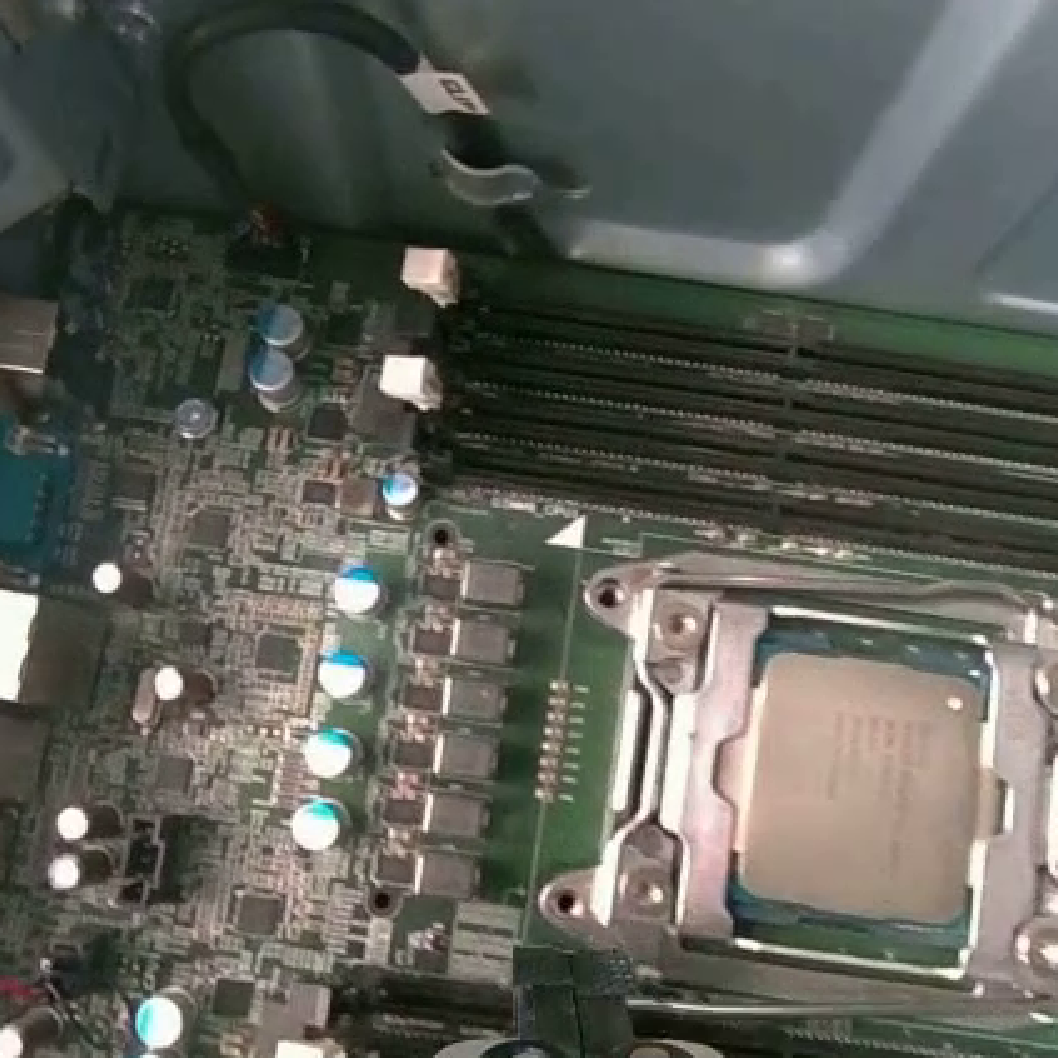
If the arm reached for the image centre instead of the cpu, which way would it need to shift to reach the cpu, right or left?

Right

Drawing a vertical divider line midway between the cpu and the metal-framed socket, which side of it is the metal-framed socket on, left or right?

Left

